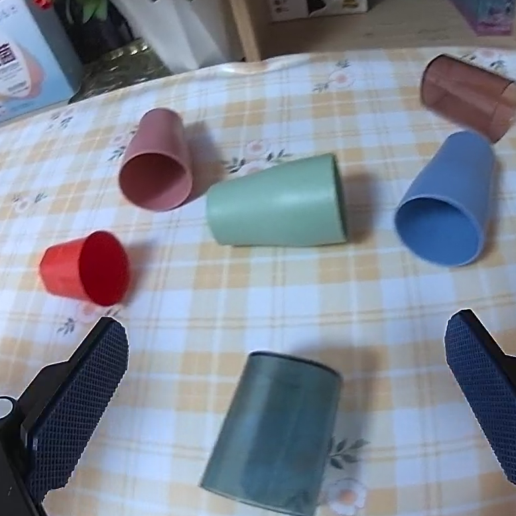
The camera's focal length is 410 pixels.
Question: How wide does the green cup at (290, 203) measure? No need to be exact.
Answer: The green cup at (290, 203): about 6 cm.

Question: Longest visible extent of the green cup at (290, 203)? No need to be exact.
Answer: That's around 11 cm.

